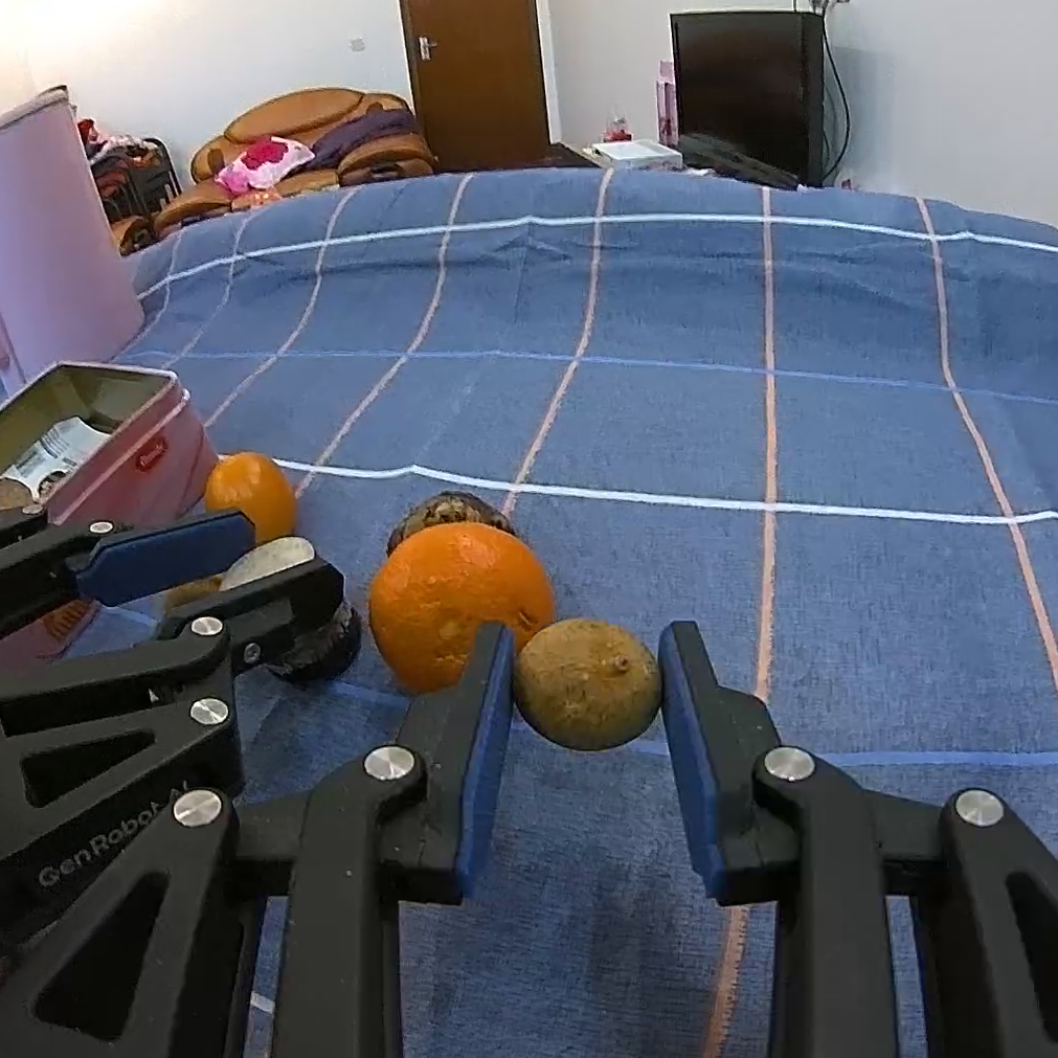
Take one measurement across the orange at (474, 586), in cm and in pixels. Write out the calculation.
Physical span: about 4.5 cm
Endpoints: (375, 638), (535, 556)
Span in the image = sqrt((535 - 375)^2 + (638 - 556)^2) = 180 px
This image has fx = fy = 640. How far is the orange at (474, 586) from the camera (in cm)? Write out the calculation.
Depth = focal length * physical span / span in the image = 640 * 4.5 / 180 = 16.0 cm
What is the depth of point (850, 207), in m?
0.295
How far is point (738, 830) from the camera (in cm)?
6.7
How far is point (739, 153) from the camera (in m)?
1.616
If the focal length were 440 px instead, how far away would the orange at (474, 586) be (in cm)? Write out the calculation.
Depth = focal length * physical span / span in the image = 440 * 4.5 / 180 = 11.0 cm
